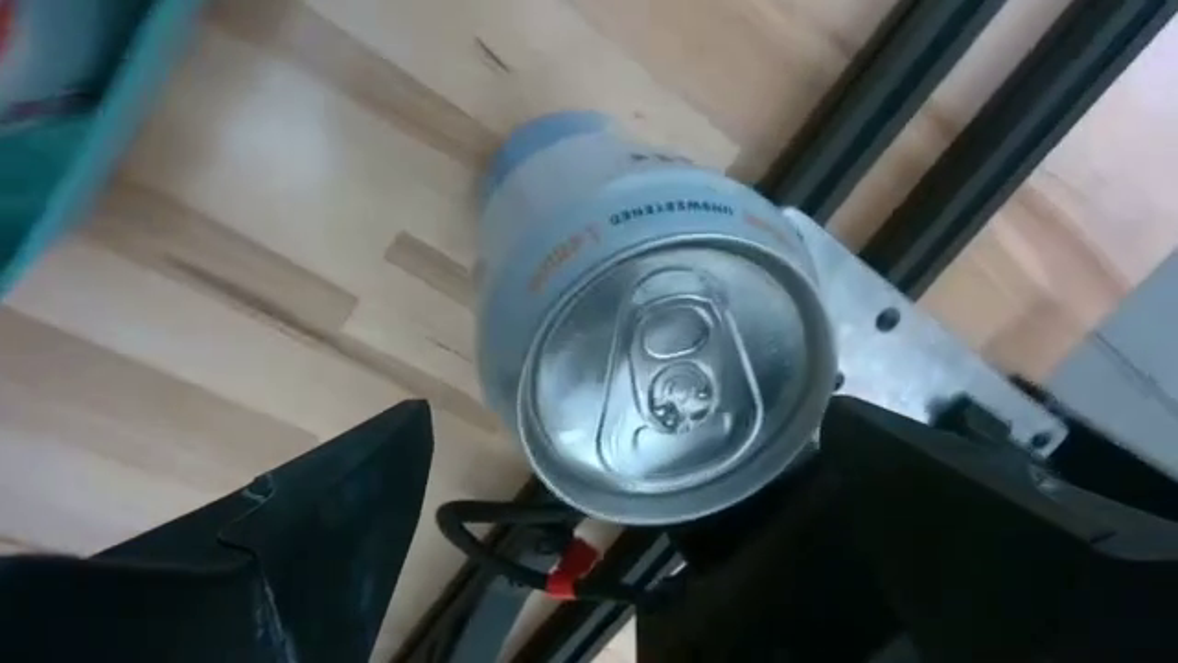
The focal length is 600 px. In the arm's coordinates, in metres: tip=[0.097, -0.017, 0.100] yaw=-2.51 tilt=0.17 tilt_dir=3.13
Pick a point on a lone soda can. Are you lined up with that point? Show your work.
Lone soda can: at (645, 369)
Spot straight below the gripper: (573, 238)
Gap right in the picture ≈ -0.001 m
Gap up in the picture ≈ 0.013 m, after correcting for the viewing angle (in raw pixels, the point is below the landing spot)
Picture right, in the arm's axes = (cos(yaw), sin(yaw)) = (cos(-2.51), sin(-2.51)) = (-0.807, -0.590)
Picture up, in the arm's axes = (-sin(yaw), cos(yaw)) = (0.590, -0.807)
Move = gap right × picture right + gap up × picture up = -0.001 × (-0.807, -0.590) + 0.013 × (0.590, -0.807) = (0.008, -0.010) m
Target = tip + move = (0.097, -0.017) + (0.008, -0.010) = (0.105, -0.027) m
Distance to move = √(0.008² + (-0.010)²) = 0.013 m
Lined up (within 0.02 m)? 0.013 < 0.02, so yes
